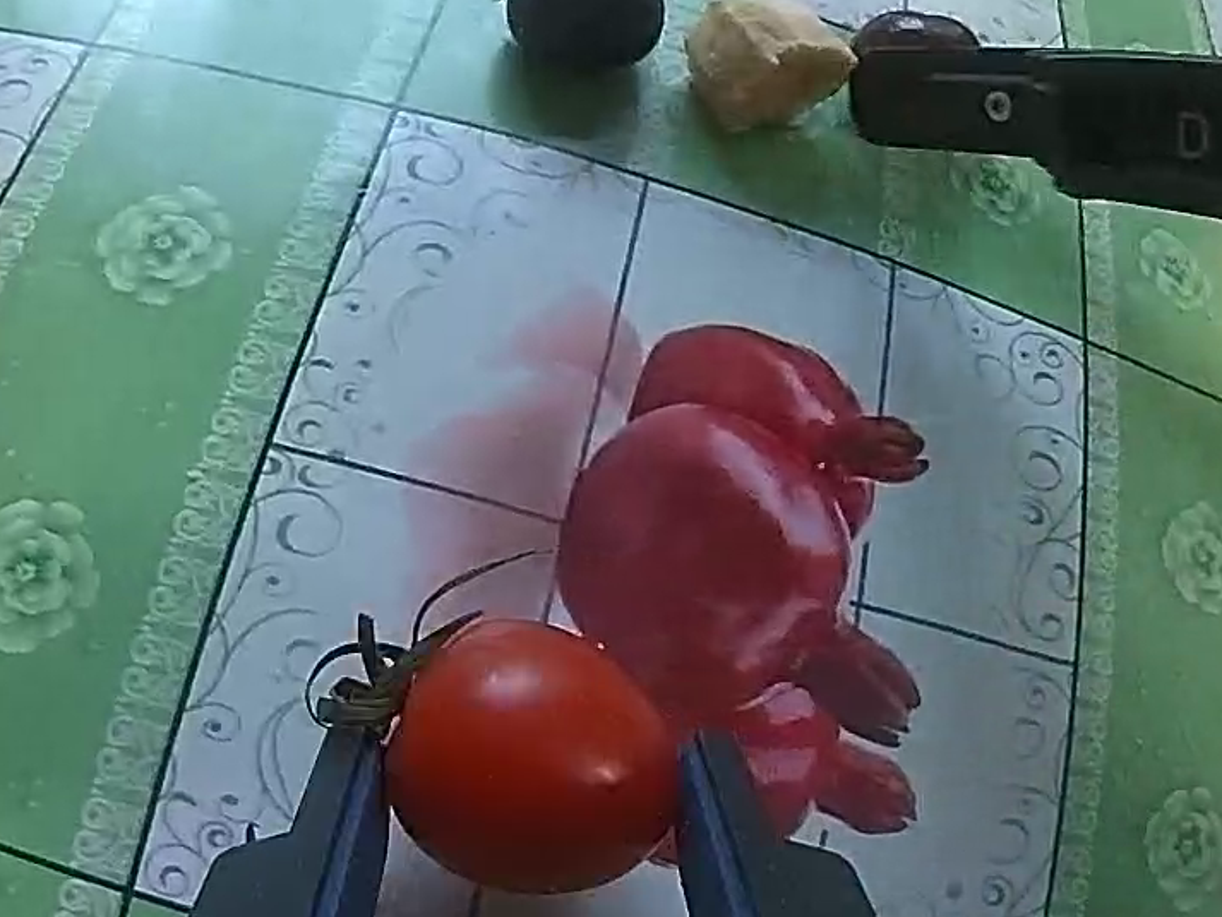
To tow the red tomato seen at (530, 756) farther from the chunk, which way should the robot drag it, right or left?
left

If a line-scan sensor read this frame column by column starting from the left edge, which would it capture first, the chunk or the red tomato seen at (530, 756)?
the red tomato

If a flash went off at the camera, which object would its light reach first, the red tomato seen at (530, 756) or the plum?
the red tomato

